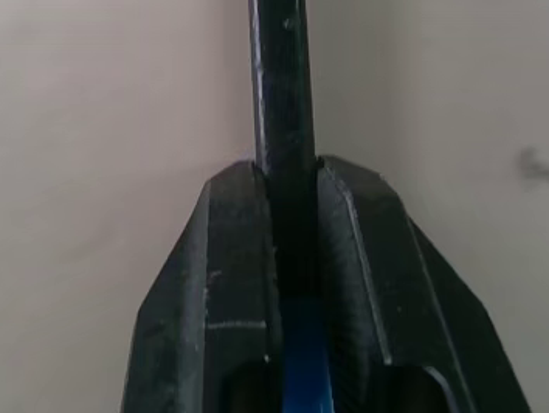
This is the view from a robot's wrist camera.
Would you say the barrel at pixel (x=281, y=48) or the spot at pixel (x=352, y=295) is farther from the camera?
The barrel at pixel (x=281, y=48).

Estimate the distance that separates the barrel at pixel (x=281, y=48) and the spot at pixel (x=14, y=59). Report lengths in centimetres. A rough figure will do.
Approx. 4 centimetres.

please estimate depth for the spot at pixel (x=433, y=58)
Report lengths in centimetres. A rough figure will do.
Approx. 10 centimetres.

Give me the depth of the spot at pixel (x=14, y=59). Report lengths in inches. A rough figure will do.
Approx. 4 inches.

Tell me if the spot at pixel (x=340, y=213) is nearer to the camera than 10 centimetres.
Yep.

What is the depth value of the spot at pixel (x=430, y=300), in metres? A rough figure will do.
Approx. 0.07 metres.

